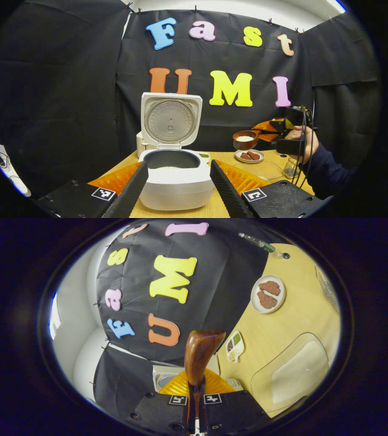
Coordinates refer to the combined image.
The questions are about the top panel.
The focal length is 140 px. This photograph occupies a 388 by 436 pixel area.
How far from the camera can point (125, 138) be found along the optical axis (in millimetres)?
946

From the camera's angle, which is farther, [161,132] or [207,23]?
[207,23]

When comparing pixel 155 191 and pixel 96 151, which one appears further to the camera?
pixel 96 151

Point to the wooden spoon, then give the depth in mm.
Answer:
[245, 140], 390 mm

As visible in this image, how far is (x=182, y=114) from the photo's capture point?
1.656ft

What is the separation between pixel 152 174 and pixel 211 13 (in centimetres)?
139.2

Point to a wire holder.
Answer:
(289, 167)

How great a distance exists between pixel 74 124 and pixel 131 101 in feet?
1.564

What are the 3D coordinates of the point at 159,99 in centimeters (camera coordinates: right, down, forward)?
(-12.3, -4.1, 47.2)

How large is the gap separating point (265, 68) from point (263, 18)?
2.302ft

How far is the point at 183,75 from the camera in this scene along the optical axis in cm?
97.5

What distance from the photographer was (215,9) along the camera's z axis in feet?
3.102

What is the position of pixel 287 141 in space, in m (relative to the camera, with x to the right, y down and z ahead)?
(0.178, 0.072, 0.202)

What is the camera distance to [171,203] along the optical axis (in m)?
0.258

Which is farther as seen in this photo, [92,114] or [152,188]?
[92,114]

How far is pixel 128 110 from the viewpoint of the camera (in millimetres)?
940

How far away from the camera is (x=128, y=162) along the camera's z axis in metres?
0.583

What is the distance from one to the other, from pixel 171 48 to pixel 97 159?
1120mm

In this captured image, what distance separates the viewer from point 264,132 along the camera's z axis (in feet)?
1.171

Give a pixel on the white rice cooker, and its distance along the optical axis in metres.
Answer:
(176, 185), 0.248 metres
